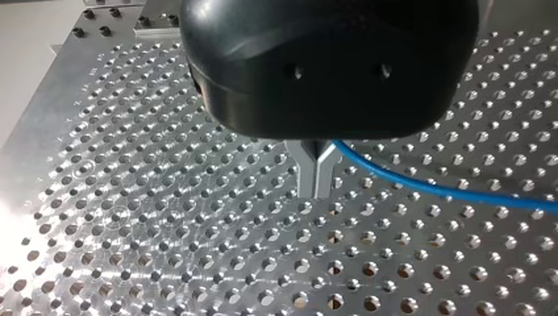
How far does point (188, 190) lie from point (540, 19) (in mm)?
326

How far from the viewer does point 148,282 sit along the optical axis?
0.249m

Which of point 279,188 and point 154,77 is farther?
point 154,77

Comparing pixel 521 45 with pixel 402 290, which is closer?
pixel 402 290

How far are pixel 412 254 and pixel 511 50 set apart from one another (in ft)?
0.658

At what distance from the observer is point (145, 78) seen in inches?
14.23

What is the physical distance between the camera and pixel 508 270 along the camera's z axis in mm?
227

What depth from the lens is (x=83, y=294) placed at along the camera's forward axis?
24.9cm

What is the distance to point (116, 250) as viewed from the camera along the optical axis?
26.4cm

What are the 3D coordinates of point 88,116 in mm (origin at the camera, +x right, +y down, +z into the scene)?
(-164, -45, 338)

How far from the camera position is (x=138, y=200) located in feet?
0.934

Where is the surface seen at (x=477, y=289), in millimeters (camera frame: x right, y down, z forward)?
(108, 66, 224)

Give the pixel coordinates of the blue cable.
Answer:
(448, 191)

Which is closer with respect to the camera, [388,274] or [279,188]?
[388,274]

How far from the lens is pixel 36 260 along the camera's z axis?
267 mm

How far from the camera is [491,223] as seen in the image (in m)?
0.244

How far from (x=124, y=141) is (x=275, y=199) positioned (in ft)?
0.444

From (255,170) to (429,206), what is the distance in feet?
0.392
